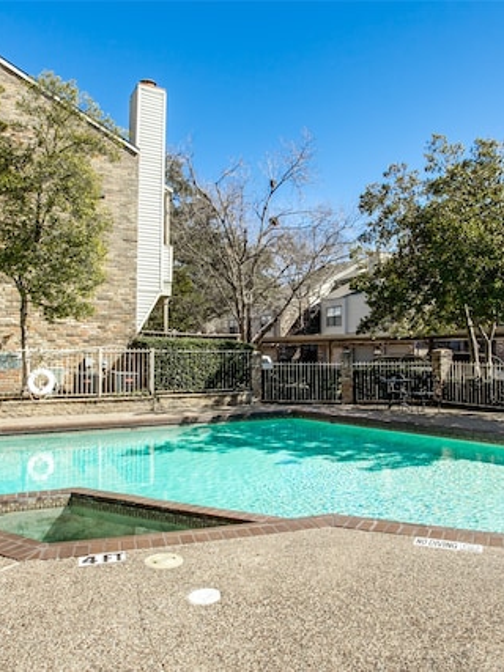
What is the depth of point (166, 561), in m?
4.039
